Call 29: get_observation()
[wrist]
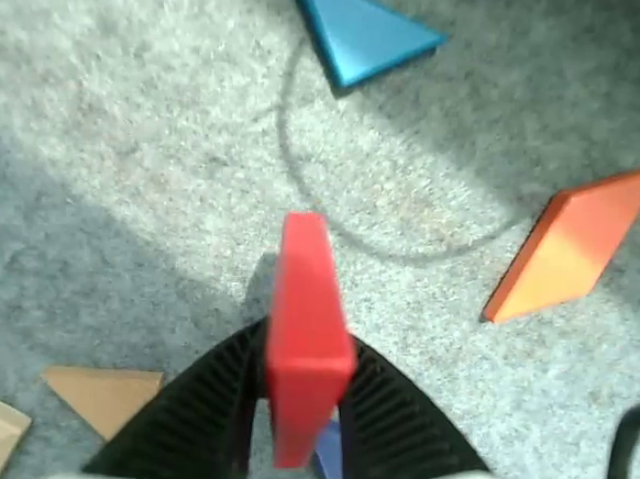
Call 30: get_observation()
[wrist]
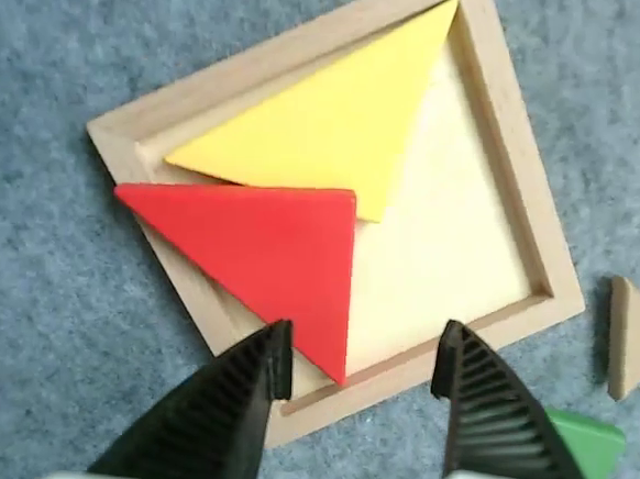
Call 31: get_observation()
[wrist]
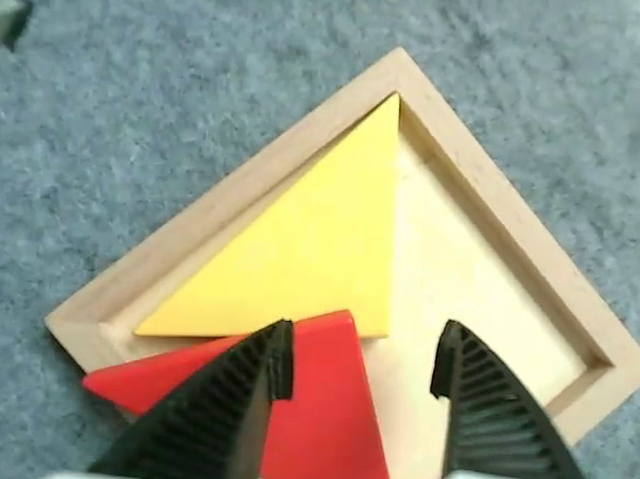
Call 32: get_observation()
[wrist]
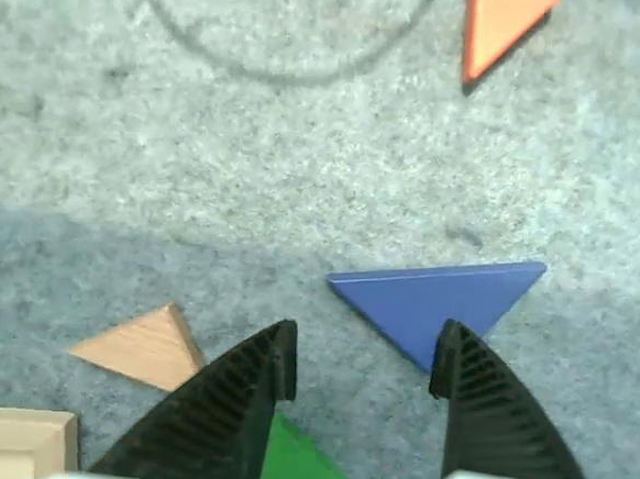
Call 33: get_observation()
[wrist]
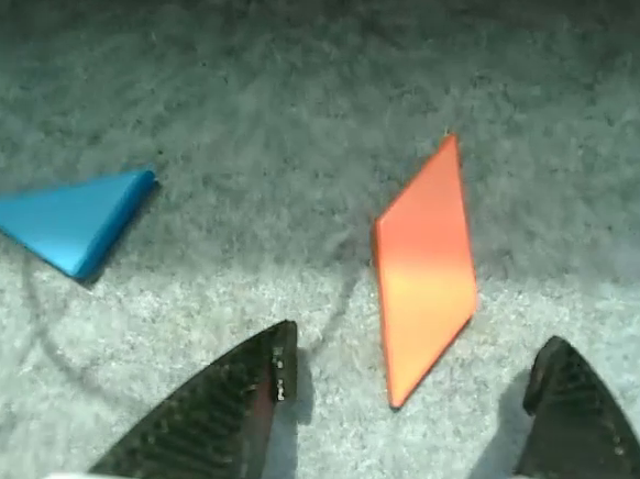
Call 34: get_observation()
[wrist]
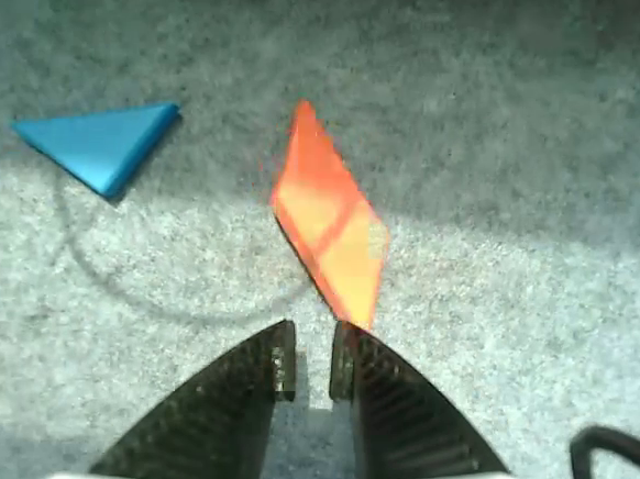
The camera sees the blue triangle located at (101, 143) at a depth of 14.7 centimetres.
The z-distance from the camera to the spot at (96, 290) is 15.4 centimetres.
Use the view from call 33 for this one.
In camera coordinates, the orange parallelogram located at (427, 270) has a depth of 13.3 centimetres.
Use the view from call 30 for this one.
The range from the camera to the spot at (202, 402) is 9.5 centimetres.
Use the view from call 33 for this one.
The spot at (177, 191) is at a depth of 14.6 centimetres.
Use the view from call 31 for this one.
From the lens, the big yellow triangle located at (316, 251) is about 13.5 centimetres away.
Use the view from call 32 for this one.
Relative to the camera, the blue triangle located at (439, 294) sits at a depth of 14.7 centimetres.
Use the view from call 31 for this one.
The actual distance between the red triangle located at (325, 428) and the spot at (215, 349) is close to 3.6 centimetres.
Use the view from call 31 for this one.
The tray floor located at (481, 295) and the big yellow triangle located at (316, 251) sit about 5.1 centimetres from each other.
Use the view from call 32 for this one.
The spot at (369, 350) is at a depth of 15.9 centimetres.
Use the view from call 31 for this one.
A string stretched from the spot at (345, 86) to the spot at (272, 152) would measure 2.7 centimetres.
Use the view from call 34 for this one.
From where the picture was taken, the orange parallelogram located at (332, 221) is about 15.5 centimetres away.
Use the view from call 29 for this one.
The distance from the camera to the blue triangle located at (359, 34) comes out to 14.4 centimetres.
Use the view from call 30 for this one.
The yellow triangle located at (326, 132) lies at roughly 14.9 centimetres from the camera.
